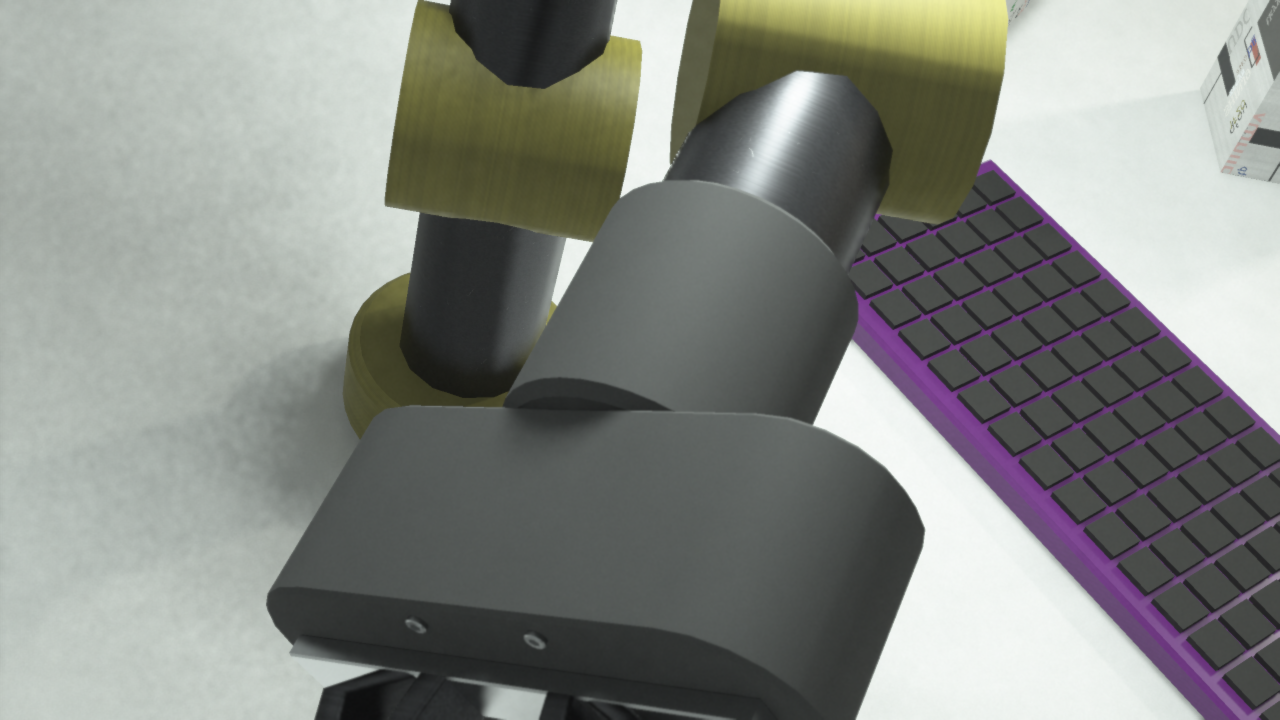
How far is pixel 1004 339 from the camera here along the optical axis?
0.78 m

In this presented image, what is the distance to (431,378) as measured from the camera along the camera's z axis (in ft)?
2.21

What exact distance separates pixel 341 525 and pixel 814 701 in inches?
4.98

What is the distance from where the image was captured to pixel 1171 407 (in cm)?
77.2

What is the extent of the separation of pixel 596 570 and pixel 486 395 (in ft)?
1.03

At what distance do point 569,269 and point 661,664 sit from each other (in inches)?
17.04

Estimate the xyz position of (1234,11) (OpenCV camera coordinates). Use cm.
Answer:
(32.8, -19.2, 101.1)

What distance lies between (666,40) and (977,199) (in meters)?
0.17

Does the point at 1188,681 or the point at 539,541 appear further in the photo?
the point at 1188,681

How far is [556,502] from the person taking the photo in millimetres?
388

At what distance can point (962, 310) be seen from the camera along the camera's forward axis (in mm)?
785

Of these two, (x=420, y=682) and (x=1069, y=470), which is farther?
(x=1069, y=470)

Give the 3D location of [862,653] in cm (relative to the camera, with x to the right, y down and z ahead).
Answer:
(4.4, 5.8, 36.2)

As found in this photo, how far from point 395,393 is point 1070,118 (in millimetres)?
415

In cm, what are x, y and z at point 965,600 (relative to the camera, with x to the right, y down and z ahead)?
(12.5, 9.2, 70.4)

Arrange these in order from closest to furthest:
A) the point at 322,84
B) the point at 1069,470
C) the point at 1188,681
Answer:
the point at 1188,681
the point at 1069,470
the point at 322,84

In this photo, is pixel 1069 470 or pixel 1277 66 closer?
pixel 1069 470

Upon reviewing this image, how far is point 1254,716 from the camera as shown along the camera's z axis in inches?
26.68

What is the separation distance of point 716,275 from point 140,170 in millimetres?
423

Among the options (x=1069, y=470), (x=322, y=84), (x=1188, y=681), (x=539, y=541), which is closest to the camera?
(x=539, y=541)

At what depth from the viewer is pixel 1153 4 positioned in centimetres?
99.9

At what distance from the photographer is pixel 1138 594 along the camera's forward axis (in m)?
0.70

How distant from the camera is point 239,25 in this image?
0.84 meters
